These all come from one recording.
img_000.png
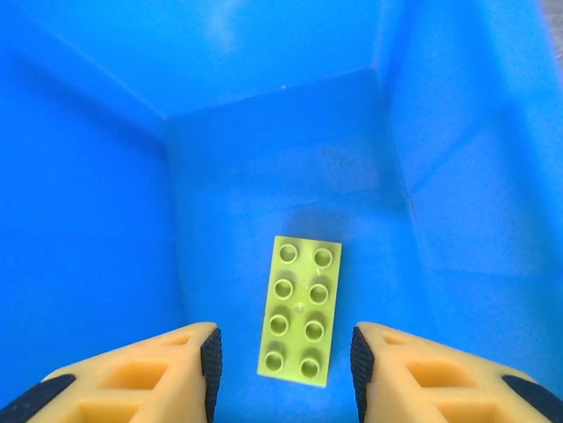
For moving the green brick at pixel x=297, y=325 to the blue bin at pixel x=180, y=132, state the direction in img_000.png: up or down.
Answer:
up
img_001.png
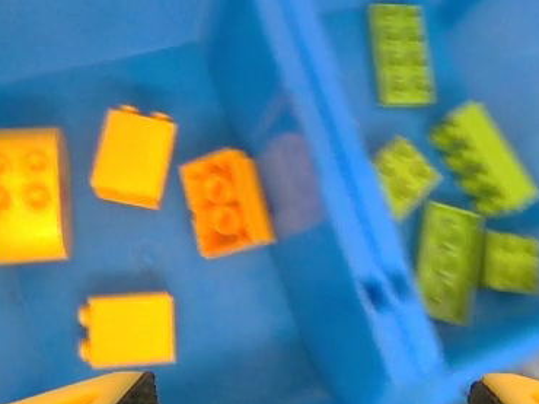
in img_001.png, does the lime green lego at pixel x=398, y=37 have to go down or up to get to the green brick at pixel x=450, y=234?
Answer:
down
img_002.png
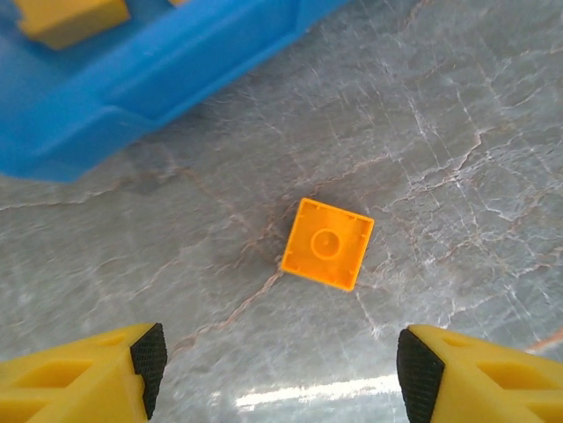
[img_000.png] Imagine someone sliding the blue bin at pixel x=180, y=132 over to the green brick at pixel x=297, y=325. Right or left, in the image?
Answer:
right
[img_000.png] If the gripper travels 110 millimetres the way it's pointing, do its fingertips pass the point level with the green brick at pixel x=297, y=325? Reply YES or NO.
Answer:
YES
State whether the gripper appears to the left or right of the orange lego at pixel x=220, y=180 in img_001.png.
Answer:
right
